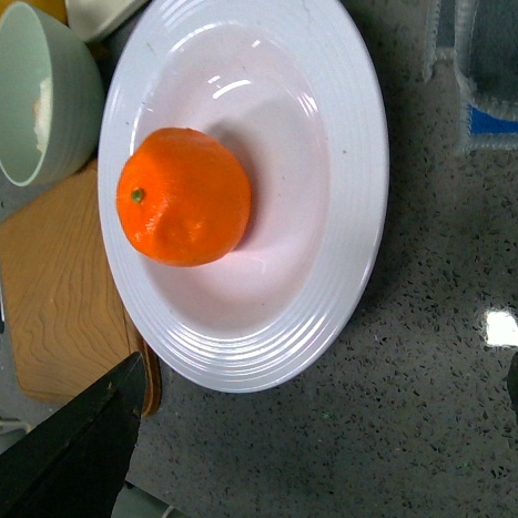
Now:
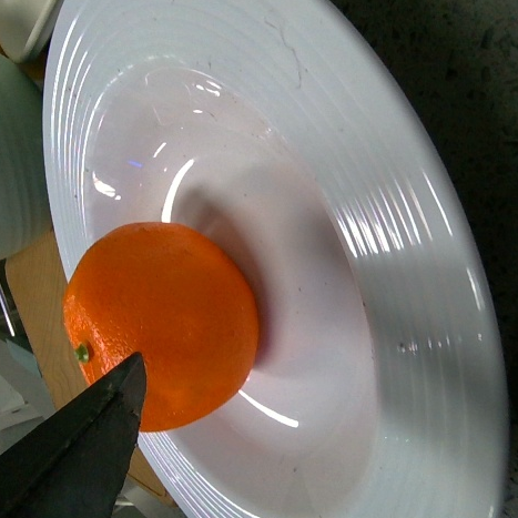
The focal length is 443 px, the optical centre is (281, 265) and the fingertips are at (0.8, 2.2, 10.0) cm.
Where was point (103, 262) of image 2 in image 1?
[163, 137]
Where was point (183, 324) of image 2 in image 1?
[209, 179]
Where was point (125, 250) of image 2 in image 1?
[176, 135]
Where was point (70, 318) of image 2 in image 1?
[131, 171]
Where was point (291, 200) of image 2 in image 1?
[287, 119]
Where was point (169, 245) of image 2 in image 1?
[203, 138]
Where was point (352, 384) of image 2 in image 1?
[310, 231]
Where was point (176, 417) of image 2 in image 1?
[191, 247]
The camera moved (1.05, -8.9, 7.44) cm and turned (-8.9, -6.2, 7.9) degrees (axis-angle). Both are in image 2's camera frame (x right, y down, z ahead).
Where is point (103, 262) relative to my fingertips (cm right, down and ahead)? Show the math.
In image 1: (163, 137)
Lens distortion: small
Corrected for the turn = (163, 137) rotated by (8.9, 6.2, -7.9) degrees = (186, 78)
Disparity in y = 78 - 262 = -184 px
Pixels from centre = 78 - 265 = -187 px
Depth = (focal length * move down - pixels from centre * move ahead) / disparity = (443 * (-8.9) - (-187) * 7.44) / (-184) = (-3942.7 - (-1391.28)) / (-184) = -2551.42 / (-184) = 13.9 cm
Right of the camera = (x - centre x) * depth / focal length = (103 - 281) * 13.9 / 443 = -5.6 cm
Down from the camera = (y - centre y) * depth / focal length = (262 - 265) * 13.9 / 443 = -0.1 cm
From the fingertips = (right, down, depth) - fingertips = (-5.6, -0.1, 13.9) - (0.8, 2.2, 10.0) = (-6.4, -2.3, 3.9) cm
Between the fingers? no
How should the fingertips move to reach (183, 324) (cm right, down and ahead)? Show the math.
In image 1: (209, 179)
Lens distortion: small
Corrected for the turn = (209, 179) rotated by (8.9, 6.2, -7.9) degrees = (239, 115)
Disparity in y = 115 - 324 = -209 px
Pixels from centre = 115 - 265 = -150 px
Depth = (focal length * move down - pixels from centre * move ahead) / disparity = (443 * (-8.9) - (-150) * 7.44) / (-209) = (-3942.7 - (-1116)) / (-209) = -2826.7 / (-209) = 13.5 cm
Right of the camera = (x - centre x) * depth / focal length = (183 - 281) * 13.5 / 443 = -3.0 cm
Down from the camera = (y - centre y) * depth / focal length = (324 - 265) * 13.5 / 443 = 1.8 cm
From the fingertips = (right, down, depth) - fingertips = (-3.0, 1.8, 13.5) - (0.8, 2.2, 10.0) = (-3.8, -0.4, 3.5) cm
Between the fingers? no
